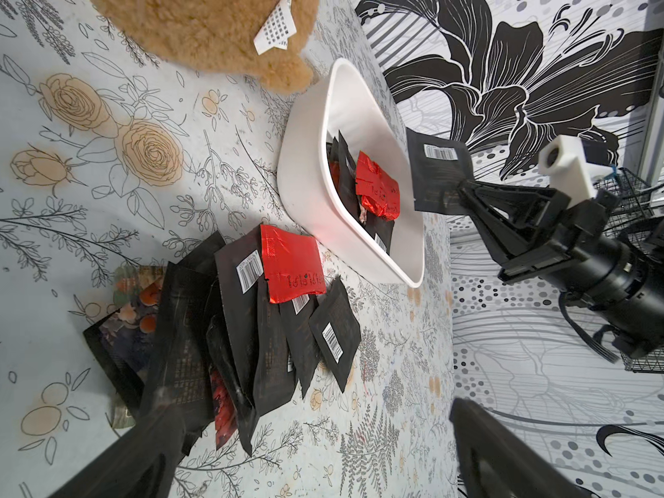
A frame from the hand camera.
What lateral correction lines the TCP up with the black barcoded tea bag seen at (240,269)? Left: 4.1 centimetres
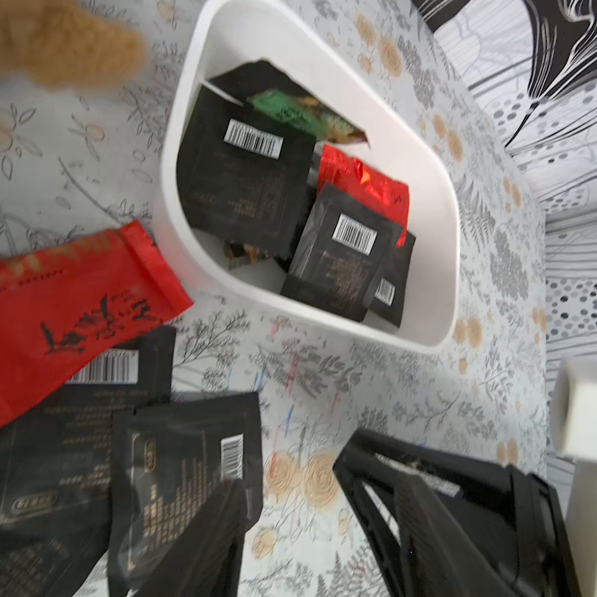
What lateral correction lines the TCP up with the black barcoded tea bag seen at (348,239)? Right: 2.4 centimetres
